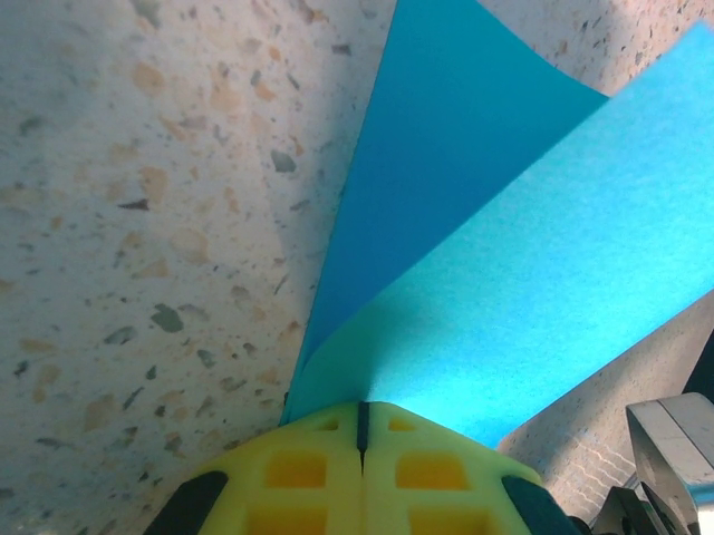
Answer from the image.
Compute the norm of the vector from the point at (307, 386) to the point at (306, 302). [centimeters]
Close to 1.8 cm.

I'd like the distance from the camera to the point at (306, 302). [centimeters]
I'd estimate 7.3 cm.

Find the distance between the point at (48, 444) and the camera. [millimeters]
Roughly 54 mm.

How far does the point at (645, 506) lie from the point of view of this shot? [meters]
0.174 m from the camera.

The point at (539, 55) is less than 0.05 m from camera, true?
nope

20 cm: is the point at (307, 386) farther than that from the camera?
nope

